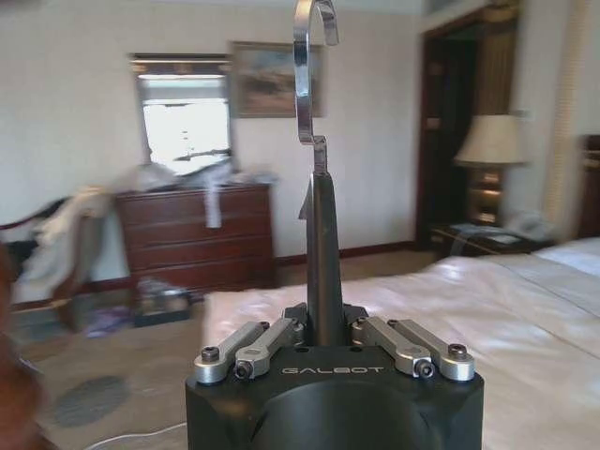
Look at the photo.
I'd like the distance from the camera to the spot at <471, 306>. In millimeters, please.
1429 mm
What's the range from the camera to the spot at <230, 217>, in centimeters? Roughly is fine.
293 cm
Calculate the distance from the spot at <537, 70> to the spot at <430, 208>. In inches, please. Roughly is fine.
67 in
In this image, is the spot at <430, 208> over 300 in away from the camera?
no
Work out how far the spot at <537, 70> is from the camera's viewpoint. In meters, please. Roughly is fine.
2.35 m
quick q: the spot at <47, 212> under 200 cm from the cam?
no
